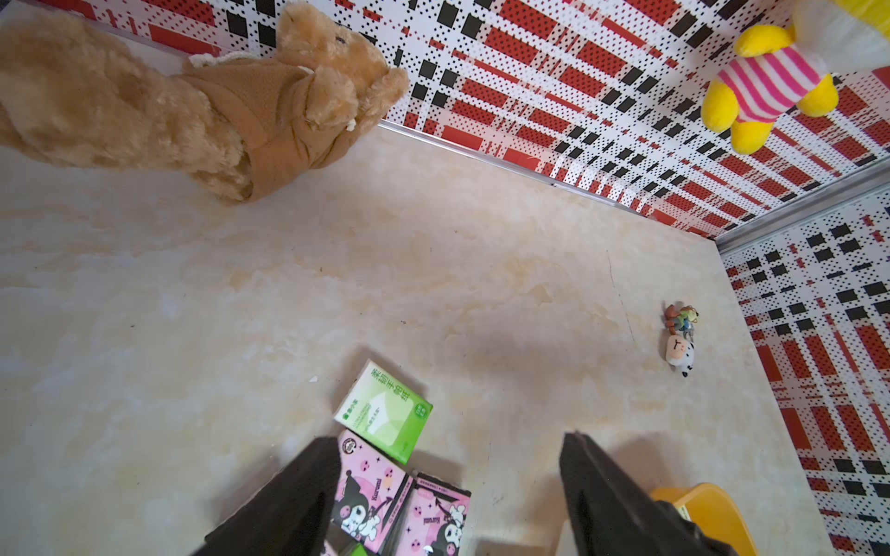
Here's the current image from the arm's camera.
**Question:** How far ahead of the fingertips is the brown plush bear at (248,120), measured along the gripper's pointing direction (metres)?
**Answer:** The gripper's remaining advance to be level with the brown plush bear at (248,120) is 0.206 metres.

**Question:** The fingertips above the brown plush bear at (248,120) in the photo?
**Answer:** No.

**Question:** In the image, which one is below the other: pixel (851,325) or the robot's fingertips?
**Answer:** In the image, the robot's fingertips are below pixel (851,325).

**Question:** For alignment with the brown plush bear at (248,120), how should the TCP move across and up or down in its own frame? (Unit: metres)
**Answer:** To line the gripper up with the brown plush bear at (248,120) in its own frame, it should move 0.156 metres left and 0.079 metres up.

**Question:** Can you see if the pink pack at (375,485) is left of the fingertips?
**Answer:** yes

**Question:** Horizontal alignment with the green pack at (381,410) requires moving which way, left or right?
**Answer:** Relative to the gripper, the green pack at (381,410) is on the left.

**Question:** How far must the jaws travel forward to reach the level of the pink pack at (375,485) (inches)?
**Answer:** Depth-wise, along the approach, the pink pack at (375,485) lies in front of the fingers by 3.6 inches.

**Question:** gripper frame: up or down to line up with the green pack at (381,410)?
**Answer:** In the end effector's frame, the vertical direction toward the green pack at (381,410) is down.

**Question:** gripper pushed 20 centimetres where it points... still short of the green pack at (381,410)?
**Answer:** no

